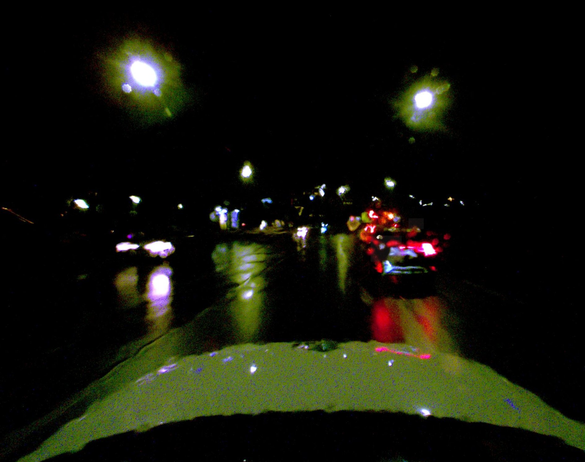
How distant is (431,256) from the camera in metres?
7.15

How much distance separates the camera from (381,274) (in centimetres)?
738

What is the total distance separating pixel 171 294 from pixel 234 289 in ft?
4.86

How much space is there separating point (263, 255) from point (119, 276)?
783 cm

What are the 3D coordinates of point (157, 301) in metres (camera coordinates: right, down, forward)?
(-2.85, 1.50, 6.69)

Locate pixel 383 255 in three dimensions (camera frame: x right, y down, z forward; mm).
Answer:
(2313, 592, 7432)

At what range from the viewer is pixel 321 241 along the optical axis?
55.8 m

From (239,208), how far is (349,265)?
36.6 metres

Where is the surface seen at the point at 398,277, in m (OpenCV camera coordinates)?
(2.63, 1.13, 7.28)

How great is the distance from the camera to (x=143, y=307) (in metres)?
6.25

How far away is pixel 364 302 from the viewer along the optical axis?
6.38 metres

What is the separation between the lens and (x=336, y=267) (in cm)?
1184

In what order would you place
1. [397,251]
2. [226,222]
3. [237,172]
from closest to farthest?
1. [397,251]
2. [237,172]
3. [226,222]

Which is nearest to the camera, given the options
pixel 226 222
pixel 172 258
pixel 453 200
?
pixel 172 258

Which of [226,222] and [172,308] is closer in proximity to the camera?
[172,308]

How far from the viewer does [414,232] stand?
24.3 feet

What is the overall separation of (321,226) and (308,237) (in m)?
3.17

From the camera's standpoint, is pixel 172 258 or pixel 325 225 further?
pixel 325 225

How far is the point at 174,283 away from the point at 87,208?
28.7ft

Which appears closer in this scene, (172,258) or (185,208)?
(172,258)

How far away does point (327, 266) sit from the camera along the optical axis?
39.8 feet

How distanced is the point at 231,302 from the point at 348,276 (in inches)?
178

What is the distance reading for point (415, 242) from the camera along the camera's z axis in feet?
23.8
